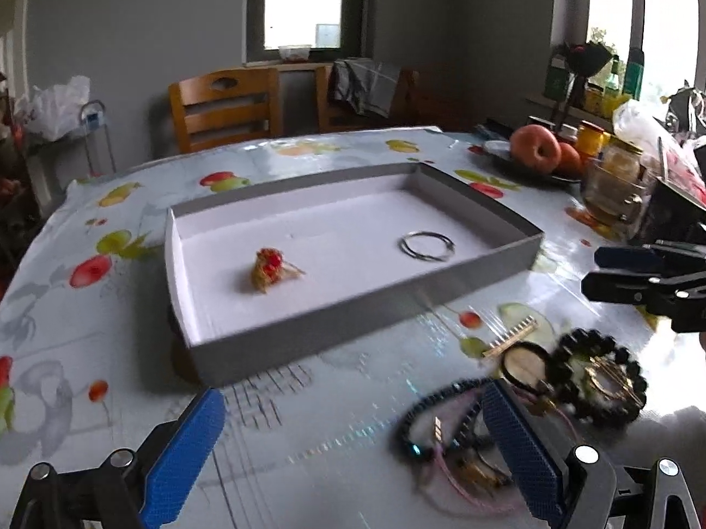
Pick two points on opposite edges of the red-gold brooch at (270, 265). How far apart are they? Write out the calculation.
Physical span ≈ 2.8 cm
Edge pixels: (262, 248), (279, 282)
Span in the image = sqrt((279 - 262)^2 + (282 - 248)^2) = 38 px
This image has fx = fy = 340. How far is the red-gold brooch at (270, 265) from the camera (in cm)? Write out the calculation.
Depth = focal length * physical span / span in the image = 340 * 2.8 / 38 = 25.1 cm
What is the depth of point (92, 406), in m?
0.153
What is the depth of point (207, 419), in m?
0.097
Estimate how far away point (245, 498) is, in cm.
13.0
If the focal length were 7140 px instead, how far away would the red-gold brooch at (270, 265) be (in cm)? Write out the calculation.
Depth = focal length * physical span / span in the image = 7140 * 2.8 / 38 = 526.1 cm
